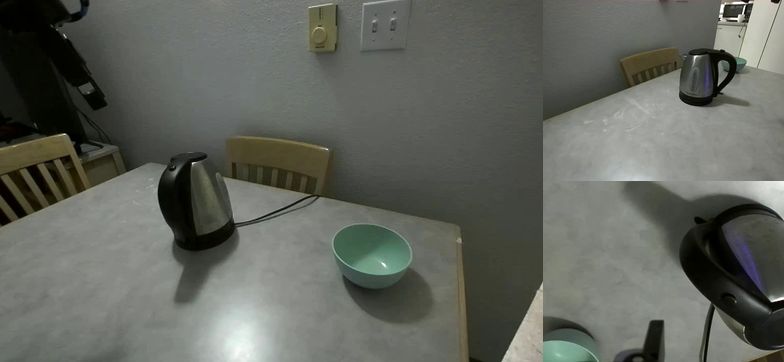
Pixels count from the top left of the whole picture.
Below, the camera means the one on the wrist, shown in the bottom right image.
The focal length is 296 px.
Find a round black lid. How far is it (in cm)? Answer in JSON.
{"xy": [781, 326], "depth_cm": 35.8}
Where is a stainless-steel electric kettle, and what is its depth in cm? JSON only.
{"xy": [775, 259], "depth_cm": 37.5}
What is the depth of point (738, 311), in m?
0.339
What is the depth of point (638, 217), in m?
0.502
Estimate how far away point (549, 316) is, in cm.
62.2
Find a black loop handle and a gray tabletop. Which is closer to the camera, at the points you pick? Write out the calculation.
Black loop handle: at (711, 278), depth ≈ 33.4 cm
Gray tabletop: at (586, 252), depth ≈ 53.7 cm
Depths: 33.4 < 53.7
Closer: black loop handle
